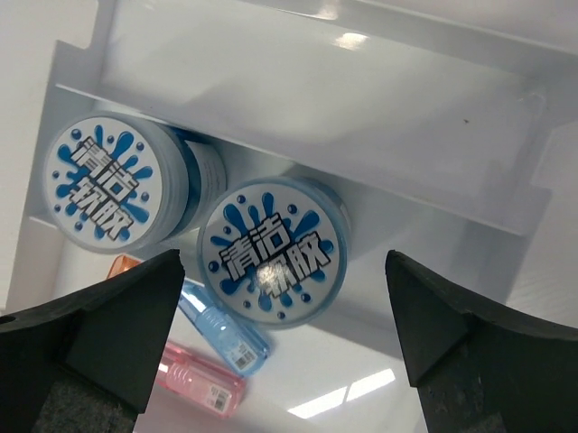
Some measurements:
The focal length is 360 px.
Between the blue capsule at column 227, row 329 and the pink capsule at column 200, row 380, the distance is 0.044 metres.
From point column 156, row 241 to point column 407, row 291 it is 0.114 metres.
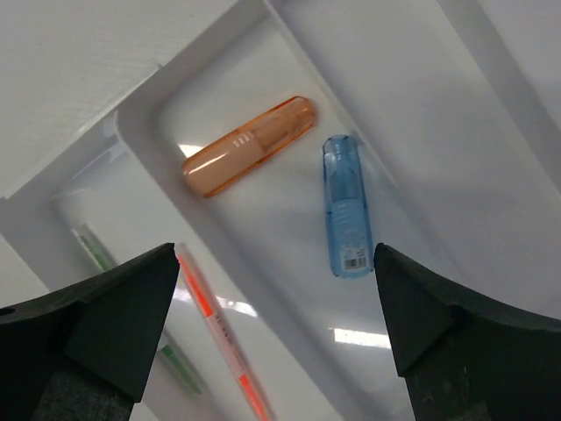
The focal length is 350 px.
Between the blue capsule at column 346, row 206 and the white tray at column 132, row 132, the distance is 0.131 metres.
From the thin orange pen at column 220, row 333 to point column 346, row 242 it is 0.109 metres.
